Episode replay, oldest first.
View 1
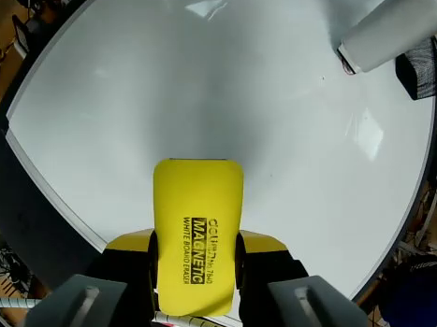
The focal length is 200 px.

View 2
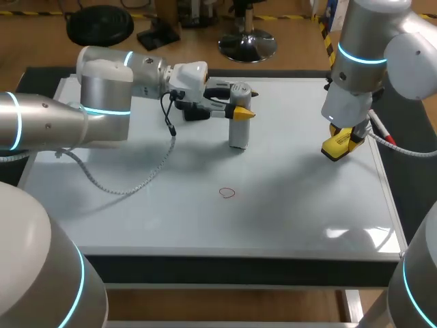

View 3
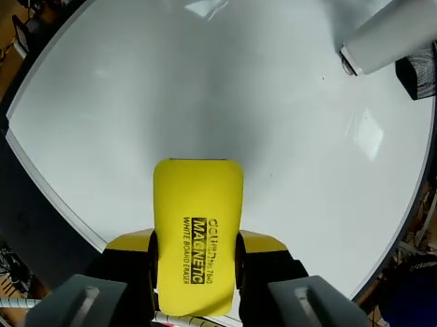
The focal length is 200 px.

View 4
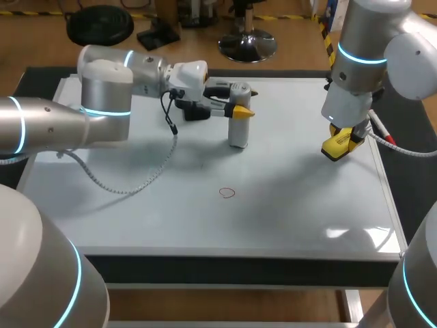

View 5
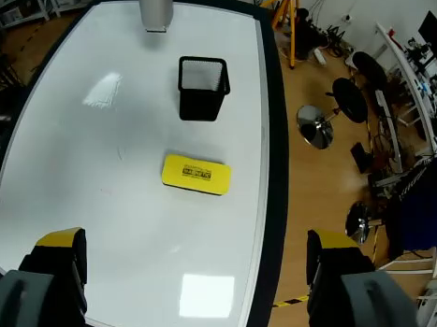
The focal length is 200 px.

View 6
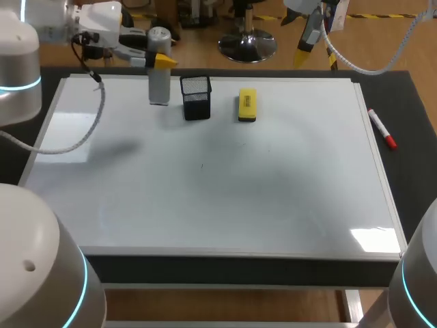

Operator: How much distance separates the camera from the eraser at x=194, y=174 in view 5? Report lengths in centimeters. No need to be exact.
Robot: That's 31 cm.
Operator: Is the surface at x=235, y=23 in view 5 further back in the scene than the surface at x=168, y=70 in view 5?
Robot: yes
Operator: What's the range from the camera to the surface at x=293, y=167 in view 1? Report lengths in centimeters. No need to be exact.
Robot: Estimated at 18 cm.
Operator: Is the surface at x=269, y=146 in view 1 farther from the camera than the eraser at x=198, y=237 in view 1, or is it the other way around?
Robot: The surface at x=269, y=146 in view 1 is further.
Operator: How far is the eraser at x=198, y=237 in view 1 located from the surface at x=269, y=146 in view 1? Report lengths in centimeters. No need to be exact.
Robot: roughly 11 cm
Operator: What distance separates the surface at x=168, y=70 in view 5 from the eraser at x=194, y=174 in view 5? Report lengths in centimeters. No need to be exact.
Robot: Looks like 25 cm.
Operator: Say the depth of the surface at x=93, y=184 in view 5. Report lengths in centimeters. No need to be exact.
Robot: Somewhere near 30 cm.
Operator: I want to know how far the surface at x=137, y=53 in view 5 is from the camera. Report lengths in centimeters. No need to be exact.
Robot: Around 39 cm.
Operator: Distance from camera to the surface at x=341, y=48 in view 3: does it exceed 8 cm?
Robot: yes
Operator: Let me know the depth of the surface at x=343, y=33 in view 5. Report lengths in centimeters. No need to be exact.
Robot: That's 190 cm.
